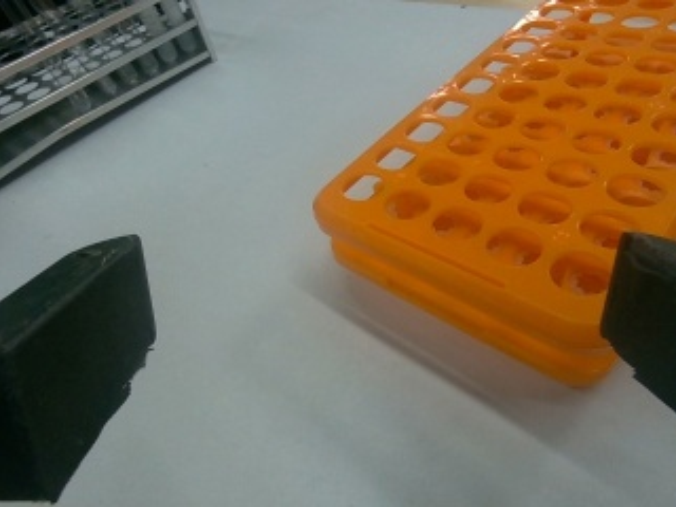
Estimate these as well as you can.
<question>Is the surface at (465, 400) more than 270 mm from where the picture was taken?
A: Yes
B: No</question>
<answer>B</answer>
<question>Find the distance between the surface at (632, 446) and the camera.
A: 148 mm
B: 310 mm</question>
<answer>A</answer>
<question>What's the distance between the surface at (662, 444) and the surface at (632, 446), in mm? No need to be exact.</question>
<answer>9 mm</answer>
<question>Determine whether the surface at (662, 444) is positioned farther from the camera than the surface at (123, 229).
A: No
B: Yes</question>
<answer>A</answer>
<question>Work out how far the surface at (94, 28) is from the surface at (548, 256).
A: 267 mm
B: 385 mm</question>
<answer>B</answer>
